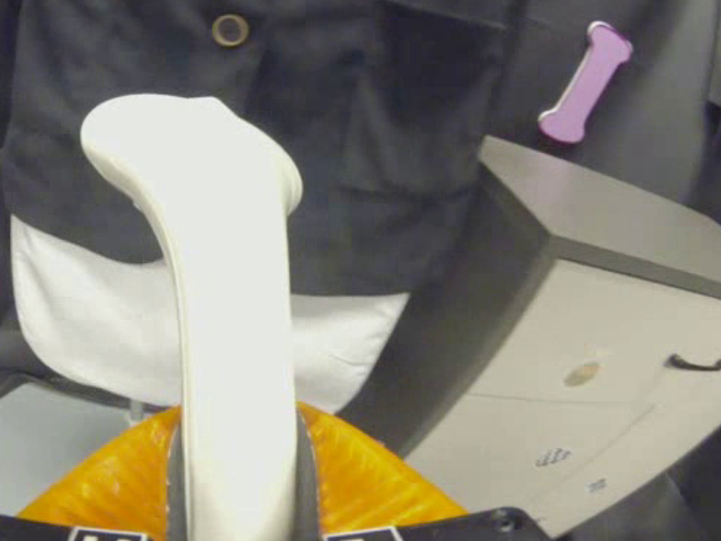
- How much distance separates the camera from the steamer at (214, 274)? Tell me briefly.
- The camera is 11.4 cm from the steamer at (214, 274).
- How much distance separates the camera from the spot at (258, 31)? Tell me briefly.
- The camera is 24.7 cm from the spot at (258, 31).
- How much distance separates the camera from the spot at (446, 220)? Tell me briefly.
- The camera is 36.3 cm from the spot at (446, 220).
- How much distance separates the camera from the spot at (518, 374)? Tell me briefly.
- The camera is 35.8 cm from the spot at (518, 374).
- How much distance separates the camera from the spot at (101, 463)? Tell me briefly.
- The camera is 9.3 cm from the spot at (101, 463).
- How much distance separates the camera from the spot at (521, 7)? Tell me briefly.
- The camera is 30.1 cm from the spot at (521, 7).
